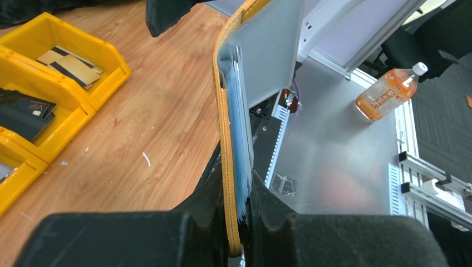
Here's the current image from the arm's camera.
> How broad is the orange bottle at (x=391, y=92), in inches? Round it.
That'd be about 4 in.
